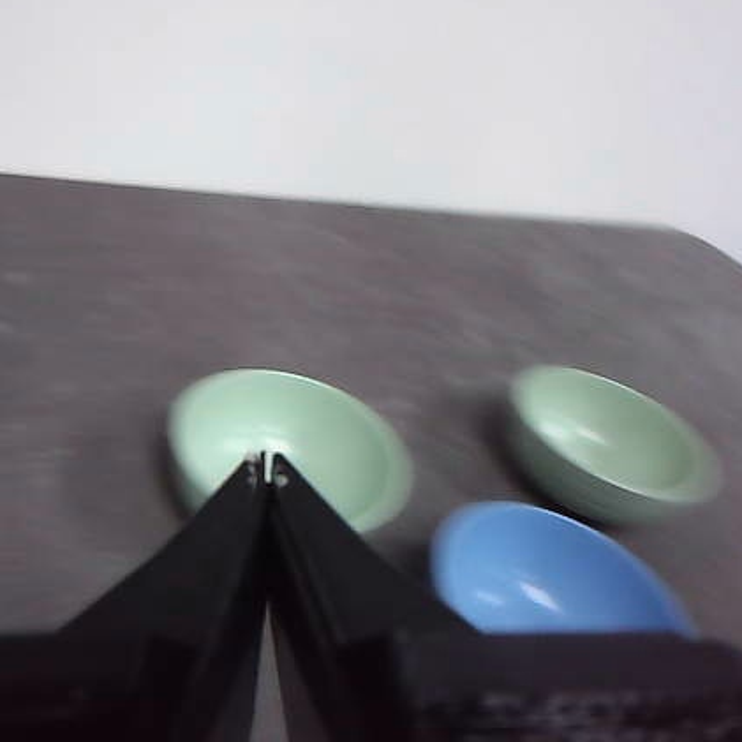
left-right and up-down from the gripper axis to the blue bowl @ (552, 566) (mm): right 171 and down 233
the blue bowl forward offset from the fingertips along the gripper's axis (mm): 282
